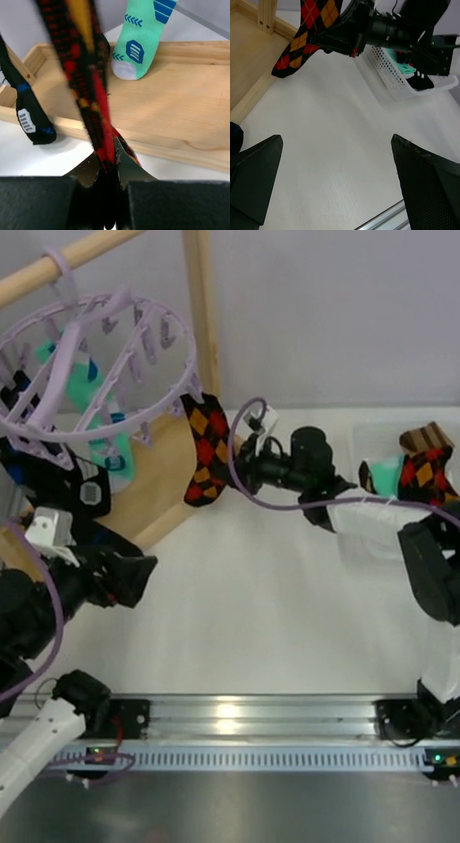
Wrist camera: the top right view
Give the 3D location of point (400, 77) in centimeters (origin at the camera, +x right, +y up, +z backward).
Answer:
(16.4, 11.1, -56.4)

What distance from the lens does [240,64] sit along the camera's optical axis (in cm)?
47.4

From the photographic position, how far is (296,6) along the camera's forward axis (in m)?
0.685

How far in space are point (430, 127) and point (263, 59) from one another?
1.900 ft

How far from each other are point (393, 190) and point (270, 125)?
0.352 m

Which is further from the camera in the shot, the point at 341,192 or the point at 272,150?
the point at 341,192

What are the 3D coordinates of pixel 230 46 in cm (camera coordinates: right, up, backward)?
(-31.2, 18.6, -48.6)

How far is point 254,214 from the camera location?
0.100m

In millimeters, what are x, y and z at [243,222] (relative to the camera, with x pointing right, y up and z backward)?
(-50, -54, -89)

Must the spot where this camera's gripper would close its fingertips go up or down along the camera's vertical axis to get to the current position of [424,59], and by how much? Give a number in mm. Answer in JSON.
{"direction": "up", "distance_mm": 125}

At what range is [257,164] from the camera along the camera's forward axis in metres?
0.103

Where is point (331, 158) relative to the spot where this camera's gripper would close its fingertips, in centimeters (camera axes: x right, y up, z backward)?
(-2.6, -8.8, -31.1)

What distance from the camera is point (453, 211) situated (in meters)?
0.070

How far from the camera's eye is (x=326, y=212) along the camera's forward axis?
39.8 cm

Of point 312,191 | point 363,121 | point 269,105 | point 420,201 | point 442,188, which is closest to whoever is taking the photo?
point 442,188

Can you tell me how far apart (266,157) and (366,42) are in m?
0.302

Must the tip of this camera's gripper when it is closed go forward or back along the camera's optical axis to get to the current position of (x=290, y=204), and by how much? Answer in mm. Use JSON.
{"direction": "forward", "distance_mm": 228}

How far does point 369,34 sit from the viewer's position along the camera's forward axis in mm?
346

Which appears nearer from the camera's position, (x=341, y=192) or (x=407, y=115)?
(x=341, y=192)

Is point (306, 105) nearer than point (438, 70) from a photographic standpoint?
No

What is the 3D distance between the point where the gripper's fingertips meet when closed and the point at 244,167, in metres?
0.073

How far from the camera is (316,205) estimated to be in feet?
1.298

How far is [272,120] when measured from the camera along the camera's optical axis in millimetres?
445

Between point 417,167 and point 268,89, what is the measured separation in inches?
17.98

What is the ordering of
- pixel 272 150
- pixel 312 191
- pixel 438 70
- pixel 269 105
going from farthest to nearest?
pixel 269 105, pixel 312 191, pixel 438 70, pixel 272 150

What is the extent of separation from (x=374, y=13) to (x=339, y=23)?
64 mm

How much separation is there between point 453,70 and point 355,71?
33.3 centimetres
